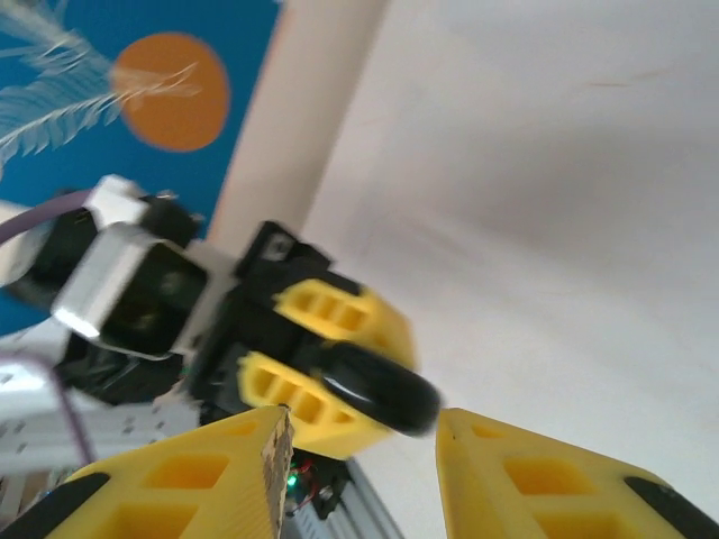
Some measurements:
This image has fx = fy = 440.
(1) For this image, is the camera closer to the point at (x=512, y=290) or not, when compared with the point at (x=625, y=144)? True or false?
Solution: False
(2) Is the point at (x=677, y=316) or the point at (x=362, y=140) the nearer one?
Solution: The point at (x=677, y=316)
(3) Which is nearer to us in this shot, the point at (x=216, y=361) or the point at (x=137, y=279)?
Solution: The point at (x=137, y=279)
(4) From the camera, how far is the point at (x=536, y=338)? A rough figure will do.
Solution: About 329 mm
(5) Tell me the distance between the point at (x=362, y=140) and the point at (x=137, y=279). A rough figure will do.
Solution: About 525 mm
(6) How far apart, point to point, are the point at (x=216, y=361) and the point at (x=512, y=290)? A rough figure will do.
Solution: About 249 mm
